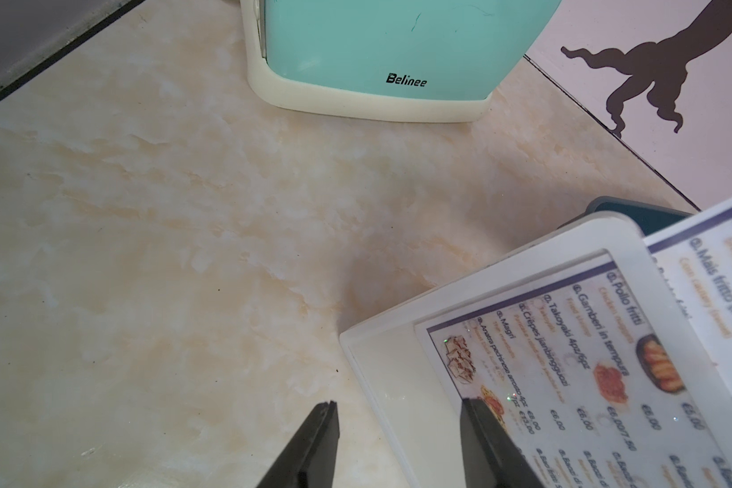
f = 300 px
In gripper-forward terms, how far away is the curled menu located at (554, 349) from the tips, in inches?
approximately 1.4in
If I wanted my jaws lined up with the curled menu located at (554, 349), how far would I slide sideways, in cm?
right 6.9cm
